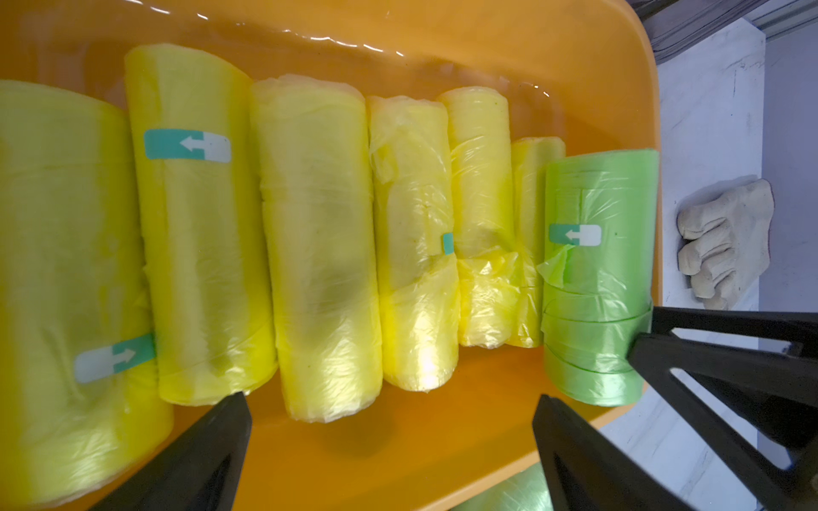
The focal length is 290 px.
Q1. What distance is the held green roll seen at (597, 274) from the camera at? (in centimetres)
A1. Approximately 14.9 cm.

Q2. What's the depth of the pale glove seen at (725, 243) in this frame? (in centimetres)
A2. Approximately 35.8 cm.

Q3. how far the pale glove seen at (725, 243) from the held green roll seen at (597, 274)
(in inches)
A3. Approximately 14.4 in.

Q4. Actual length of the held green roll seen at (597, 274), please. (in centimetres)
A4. Approximately 12.7 cm.

